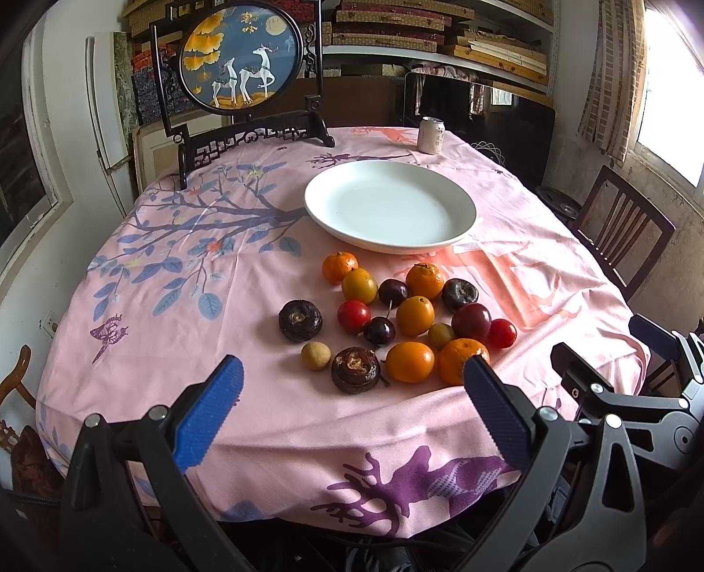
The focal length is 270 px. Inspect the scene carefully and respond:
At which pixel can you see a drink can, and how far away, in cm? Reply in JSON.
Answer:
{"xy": [430, 135], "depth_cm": 57.7}

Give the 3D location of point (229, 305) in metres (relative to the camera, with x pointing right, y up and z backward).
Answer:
(-0.132, -0.028, -0.270)

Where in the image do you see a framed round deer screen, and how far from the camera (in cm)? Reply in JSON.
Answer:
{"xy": [240, 62], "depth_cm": 42.4}

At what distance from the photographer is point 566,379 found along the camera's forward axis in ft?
0.332

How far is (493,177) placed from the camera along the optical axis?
20.34 inches

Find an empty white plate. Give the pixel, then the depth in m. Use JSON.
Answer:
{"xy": [462, 207], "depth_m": 0.383}

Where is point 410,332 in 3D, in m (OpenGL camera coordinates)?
(0.054, -0.049, -0.240)

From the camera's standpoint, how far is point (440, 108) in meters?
1.104

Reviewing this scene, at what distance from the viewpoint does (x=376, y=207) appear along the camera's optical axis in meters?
0.402

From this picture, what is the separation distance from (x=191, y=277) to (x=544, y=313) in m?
0.439

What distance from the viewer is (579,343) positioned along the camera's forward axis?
0.746ft

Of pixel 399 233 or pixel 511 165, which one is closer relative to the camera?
pixel 399 233

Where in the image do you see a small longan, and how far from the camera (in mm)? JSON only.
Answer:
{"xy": [316, 355], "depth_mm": 216}

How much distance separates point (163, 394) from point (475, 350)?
28.0 cm

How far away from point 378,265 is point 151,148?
1.502m

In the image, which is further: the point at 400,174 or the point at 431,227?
the point at 400,174

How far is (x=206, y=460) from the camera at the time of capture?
149 millimetres

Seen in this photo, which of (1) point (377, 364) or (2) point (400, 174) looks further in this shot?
(2) point (400, 174)

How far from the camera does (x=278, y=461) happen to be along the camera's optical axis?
0.150 meters

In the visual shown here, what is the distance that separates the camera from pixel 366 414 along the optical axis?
171 millimetres

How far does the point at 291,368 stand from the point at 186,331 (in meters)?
0.125
